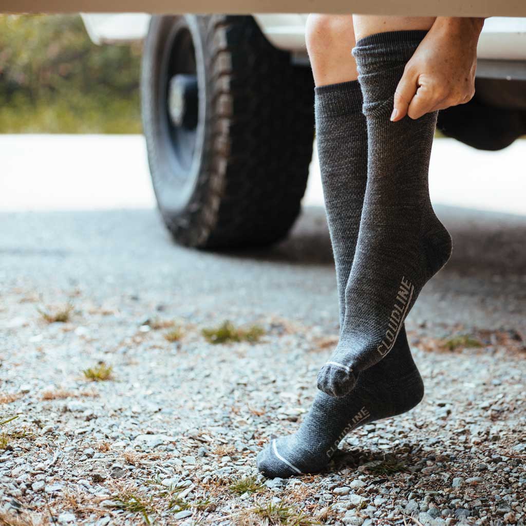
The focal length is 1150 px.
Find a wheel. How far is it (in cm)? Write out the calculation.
Location: (224, 130)
Opposite edges: (204, 16), (246, 245)
Size in pixels = sqrt((246 - 204)^2 + (245 - 16)^2) = 233 px
Real size: about 59.8 cm
Depth = focal length * real size / size in pixels = 1150 * 59.8 / 233 = 295.2 cm
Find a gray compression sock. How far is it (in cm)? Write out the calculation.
Location: (343, 226)
Opposite edges: (324, 466), (352, 81)
Size in pixels = sqrt((352 - 324)^2 + (466 - 81)^2) = 386 px
Real size: about 54.7 cm
Depth = focal length * real size / size in pixels = 1150 * 54.7 / 386 = 163.0 cm
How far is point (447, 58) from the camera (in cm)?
142.5
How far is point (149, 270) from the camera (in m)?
2.900
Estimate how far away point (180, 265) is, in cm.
296.1
